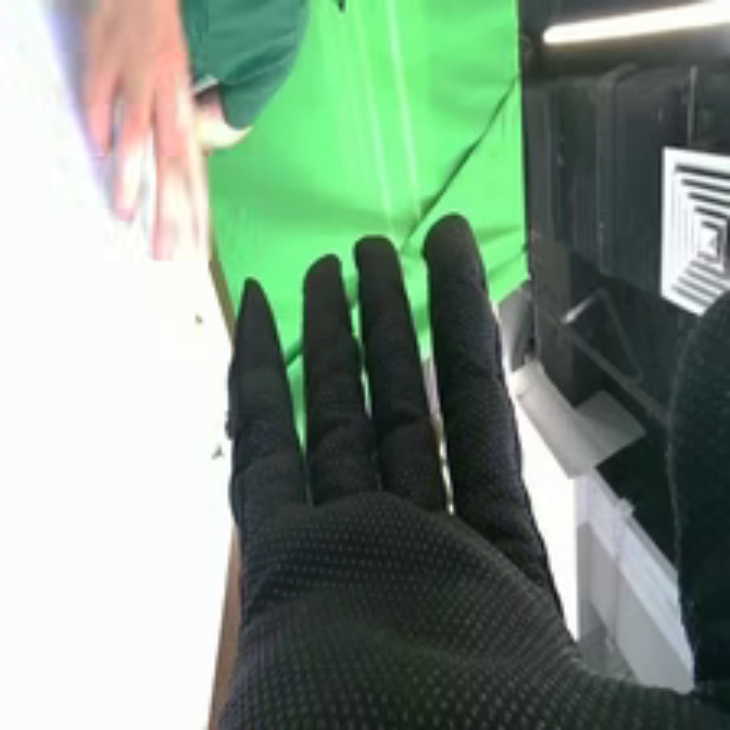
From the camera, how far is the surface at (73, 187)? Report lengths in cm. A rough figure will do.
That's 24 cm.

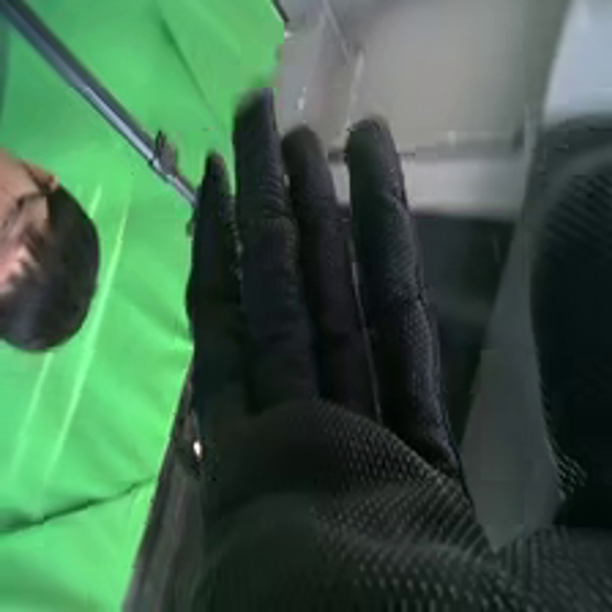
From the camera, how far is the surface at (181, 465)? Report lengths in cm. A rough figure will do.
That's 193 cm.

